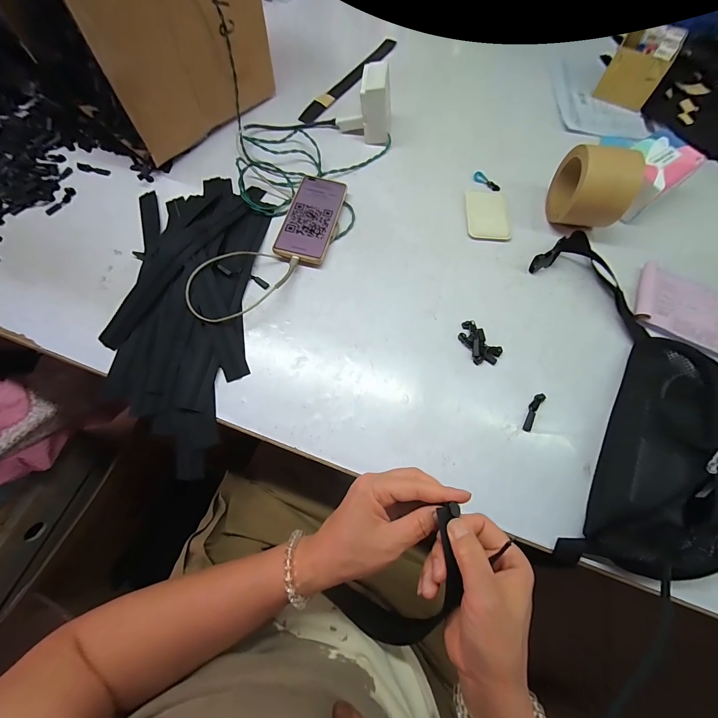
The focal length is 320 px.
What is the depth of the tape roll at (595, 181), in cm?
47.4
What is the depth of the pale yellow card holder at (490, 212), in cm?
52.7
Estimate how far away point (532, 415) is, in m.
0.394
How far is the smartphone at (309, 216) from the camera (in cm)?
50.4
